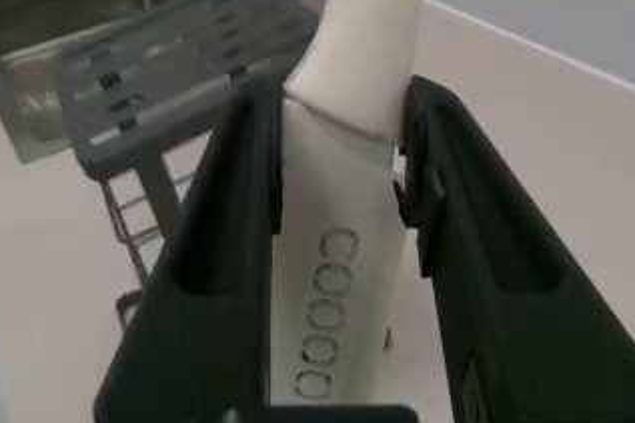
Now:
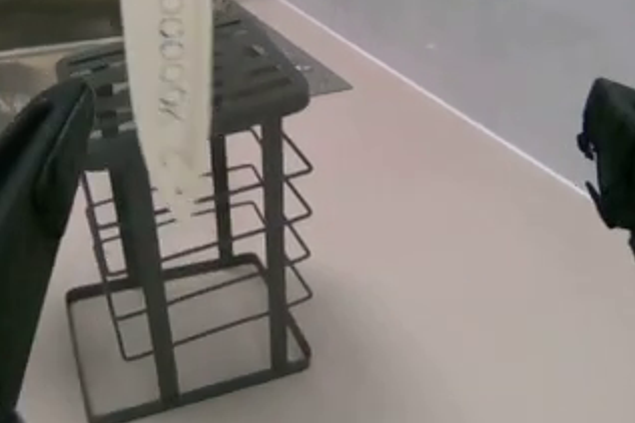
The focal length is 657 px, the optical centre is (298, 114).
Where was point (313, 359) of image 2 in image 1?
[395, 339]
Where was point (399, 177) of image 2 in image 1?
hidden
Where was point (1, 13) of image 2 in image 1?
[14, 10]
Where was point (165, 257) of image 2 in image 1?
hidden
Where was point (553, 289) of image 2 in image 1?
out of view
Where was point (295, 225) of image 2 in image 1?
hidden
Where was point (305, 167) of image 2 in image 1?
hidden
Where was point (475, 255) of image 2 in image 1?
[557, 193]
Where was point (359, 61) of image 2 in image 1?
out of view
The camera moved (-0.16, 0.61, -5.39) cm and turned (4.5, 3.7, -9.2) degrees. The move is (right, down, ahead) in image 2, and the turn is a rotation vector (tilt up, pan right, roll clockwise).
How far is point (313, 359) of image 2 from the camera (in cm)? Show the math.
Same point in image 1: (395, 339)
Lens distortion: small
Corrected for the turn = (395, 339) rotated by (-4.5, -3.7, 9.2) degrees = (312, 406)
Shift in y = 406 - 359 = 47 px
Pixels from centre = 406 - 114 = 292 px
Depth = (focal length * move down - pixels from centre * move ahead) / shift = (657 * 0.61 - 292 * (-5.39)) / 47 = (400.77 - (-1573.88)) / 47 = 1974.65 / 47 = 42.0 cm
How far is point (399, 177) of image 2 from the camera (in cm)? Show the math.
Same point in image 1: hidden, so can't triangulate
Depth by eye ≈ 60.2 cm
